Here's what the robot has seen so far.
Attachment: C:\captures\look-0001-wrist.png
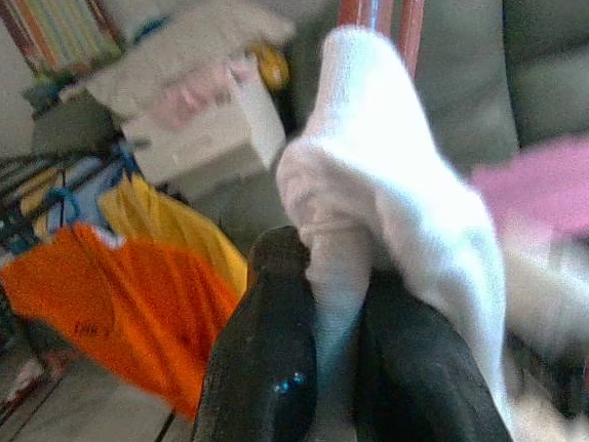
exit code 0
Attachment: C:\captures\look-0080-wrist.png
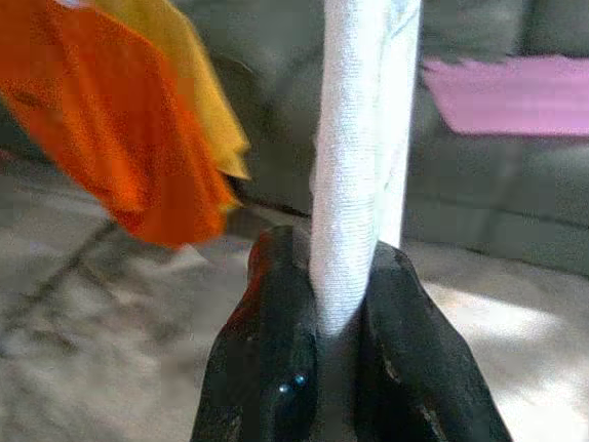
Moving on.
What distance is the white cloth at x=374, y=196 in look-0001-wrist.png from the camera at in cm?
6.3
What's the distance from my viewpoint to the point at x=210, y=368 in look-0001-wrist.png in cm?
6.0
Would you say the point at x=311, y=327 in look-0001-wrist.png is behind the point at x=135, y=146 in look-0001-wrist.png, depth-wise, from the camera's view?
no
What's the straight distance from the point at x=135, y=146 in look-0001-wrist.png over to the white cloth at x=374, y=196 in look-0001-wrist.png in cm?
86.0
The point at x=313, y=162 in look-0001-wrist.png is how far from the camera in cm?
6.6
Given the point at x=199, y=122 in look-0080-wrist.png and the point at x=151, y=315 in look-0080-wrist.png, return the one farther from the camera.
point at x=151, y=315 in look-0080-wrist.png
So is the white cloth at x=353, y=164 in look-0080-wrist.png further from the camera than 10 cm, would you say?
no
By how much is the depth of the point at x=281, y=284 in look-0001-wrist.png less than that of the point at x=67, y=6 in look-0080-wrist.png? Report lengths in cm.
54.1
